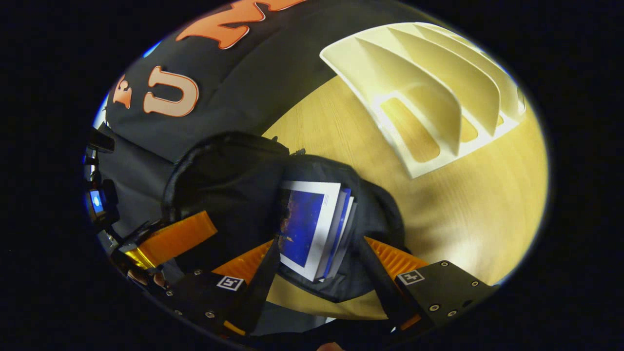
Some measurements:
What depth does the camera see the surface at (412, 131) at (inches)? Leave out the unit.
8.3
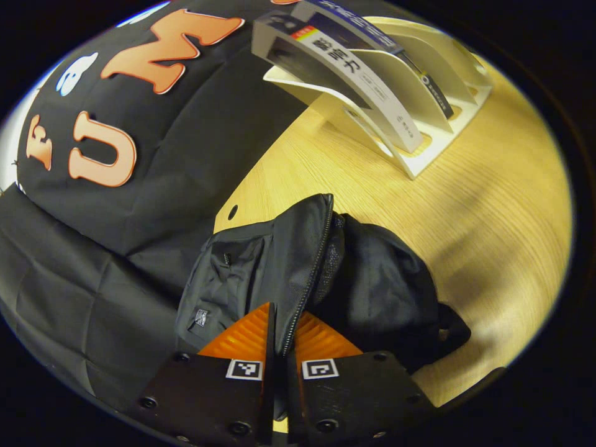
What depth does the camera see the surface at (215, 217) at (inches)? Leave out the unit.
30.3
